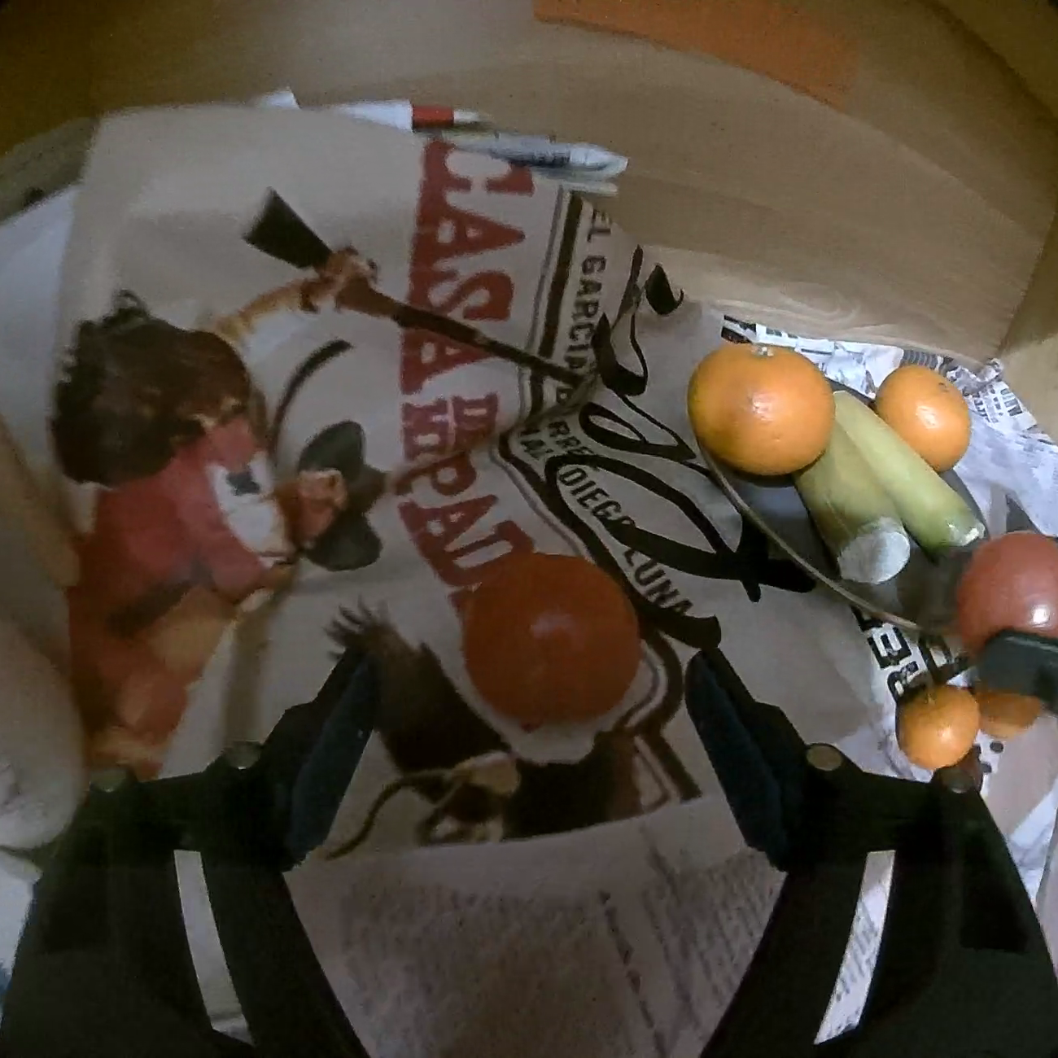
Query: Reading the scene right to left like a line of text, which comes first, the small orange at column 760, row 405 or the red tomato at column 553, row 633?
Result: the small orange
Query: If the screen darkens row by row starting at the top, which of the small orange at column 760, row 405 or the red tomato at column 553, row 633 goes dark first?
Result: the small orange
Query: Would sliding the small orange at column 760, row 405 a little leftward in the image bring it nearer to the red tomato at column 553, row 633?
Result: yes
